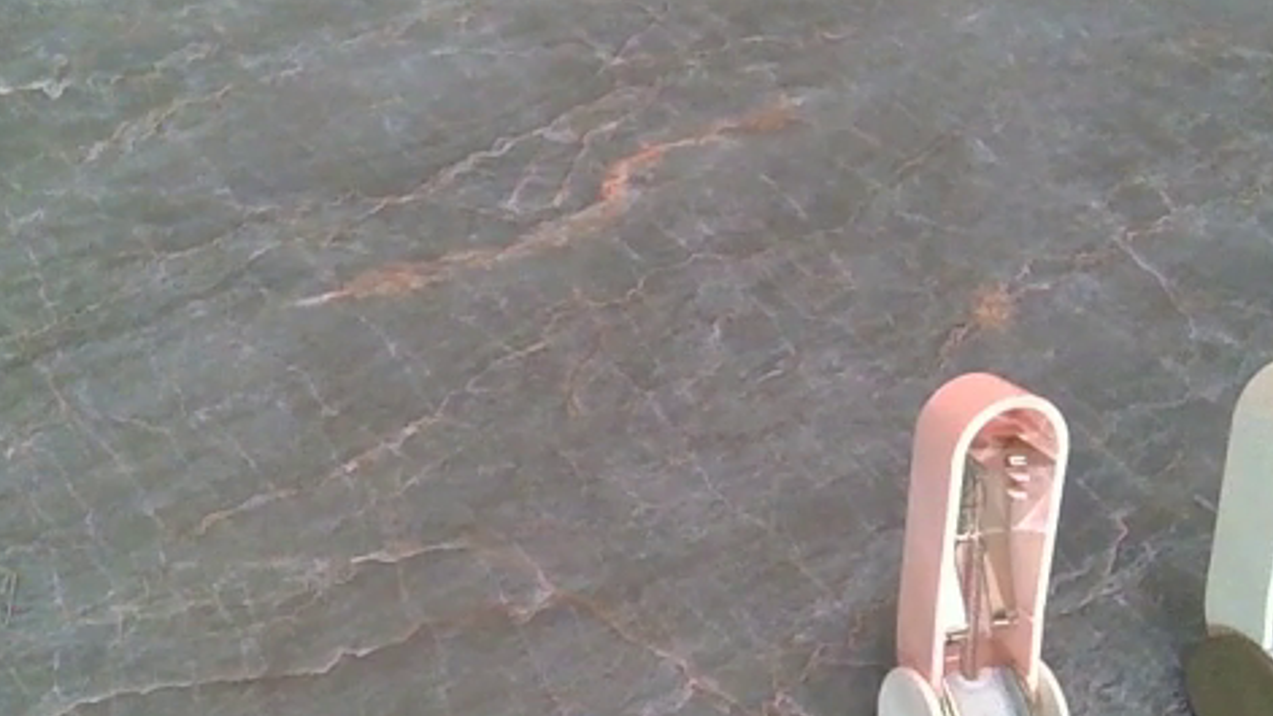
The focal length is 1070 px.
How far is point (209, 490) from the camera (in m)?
0.23
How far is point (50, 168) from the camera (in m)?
0.28
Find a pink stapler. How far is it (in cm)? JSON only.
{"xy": [971, 706], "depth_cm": 19.6}
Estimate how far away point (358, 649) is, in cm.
20.9
